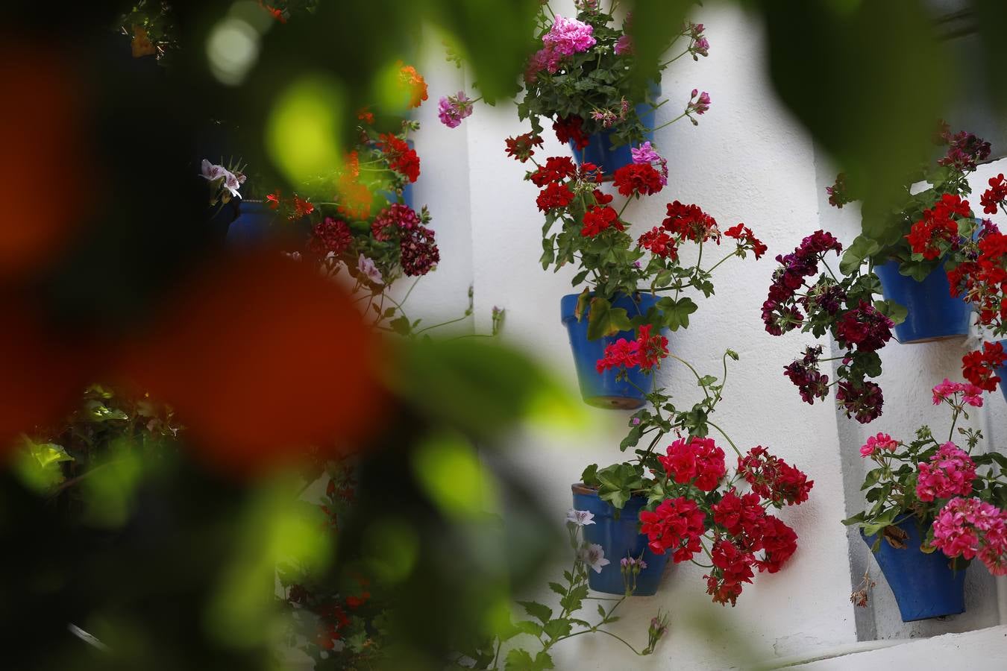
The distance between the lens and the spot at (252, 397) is 77 centimeters.
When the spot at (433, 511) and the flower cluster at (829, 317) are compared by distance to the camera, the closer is the spot at (433, 511).
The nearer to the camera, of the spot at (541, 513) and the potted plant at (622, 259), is the spot at (541, 513).
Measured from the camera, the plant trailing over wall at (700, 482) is 213 centimeters away.
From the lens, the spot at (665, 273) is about 227 centimeters away.
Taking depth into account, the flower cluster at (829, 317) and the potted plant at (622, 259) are 32 centimeters apart.
